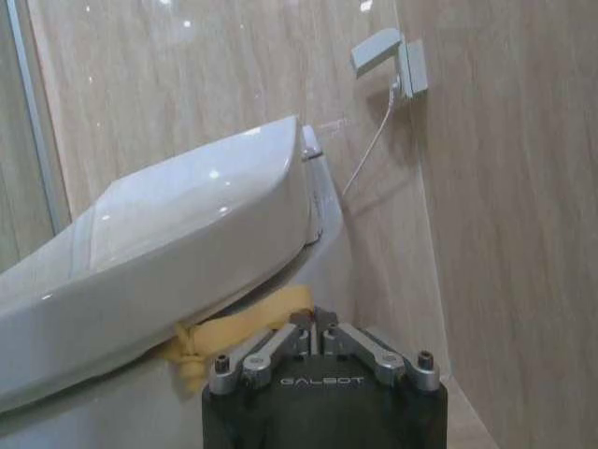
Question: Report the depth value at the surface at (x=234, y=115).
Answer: It's 27.0 in away.

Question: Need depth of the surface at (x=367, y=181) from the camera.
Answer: Its depth is about 26.5 in.

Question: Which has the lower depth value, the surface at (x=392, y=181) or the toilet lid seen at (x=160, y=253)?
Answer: It's the toilet lid seen at (x=160, y=253).

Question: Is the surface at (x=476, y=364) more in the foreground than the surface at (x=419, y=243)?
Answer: Yes.

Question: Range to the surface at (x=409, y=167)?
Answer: Depth: 25.2 in.

